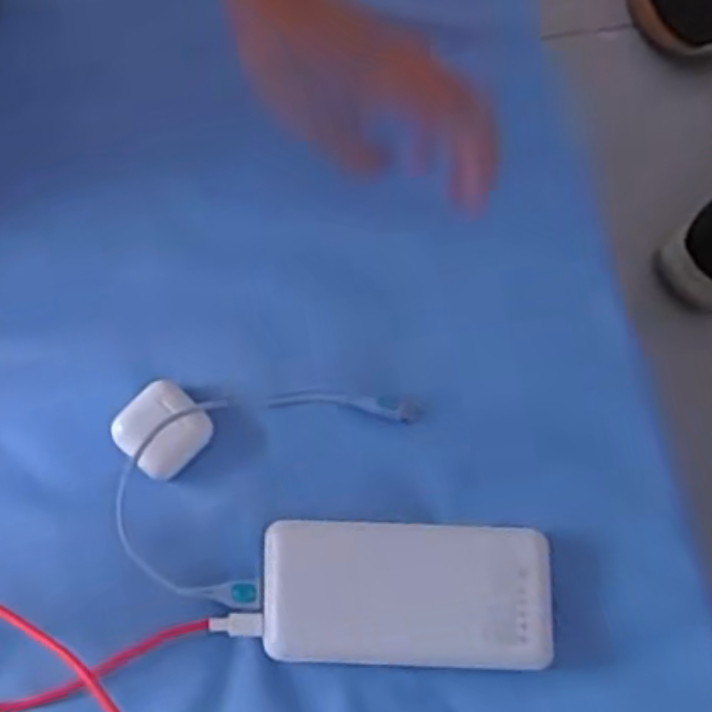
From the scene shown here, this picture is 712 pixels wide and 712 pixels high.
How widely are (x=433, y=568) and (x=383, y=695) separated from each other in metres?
0.067

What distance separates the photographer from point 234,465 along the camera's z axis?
51.9 cm

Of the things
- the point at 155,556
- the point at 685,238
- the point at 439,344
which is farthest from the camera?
the point at 685,238

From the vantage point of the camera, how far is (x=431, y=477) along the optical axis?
1.756 ft

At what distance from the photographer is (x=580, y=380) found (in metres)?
0.550

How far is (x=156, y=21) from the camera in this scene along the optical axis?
65.2 centimetres

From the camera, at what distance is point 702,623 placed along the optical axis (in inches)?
20.18

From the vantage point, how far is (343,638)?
494mm

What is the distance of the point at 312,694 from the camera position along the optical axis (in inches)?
19.29

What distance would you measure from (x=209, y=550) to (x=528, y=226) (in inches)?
9.41

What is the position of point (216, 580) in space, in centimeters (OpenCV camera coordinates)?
(-7.0, 11.2, 49.4)

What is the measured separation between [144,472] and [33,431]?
69mm

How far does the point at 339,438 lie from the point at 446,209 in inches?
5.33

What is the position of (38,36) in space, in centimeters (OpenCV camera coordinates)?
(-20.7, -20.8, 64.9)

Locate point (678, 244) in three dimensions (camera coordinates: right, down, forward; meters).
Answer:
(0.311, -0.106, 1.087)

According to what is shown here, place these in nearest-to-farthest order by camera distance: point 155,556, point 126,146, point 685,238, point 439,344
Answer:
1. point 155,556
2. point 439,344
3. point 126,146
4. point 685,238

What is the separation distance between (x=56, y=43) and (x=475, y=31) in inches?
10.27

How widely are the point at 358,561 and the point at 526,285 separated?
171 millimetres

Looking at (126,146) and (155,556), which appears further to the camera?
(126,146)

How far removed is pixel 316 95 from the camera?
1.621ft

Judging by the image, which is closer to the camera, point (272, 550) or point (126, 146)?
point (272, 550)

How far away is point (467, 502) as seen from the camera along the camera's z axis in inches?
20.95

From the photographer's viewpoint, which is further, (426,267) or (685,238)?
(685,238)
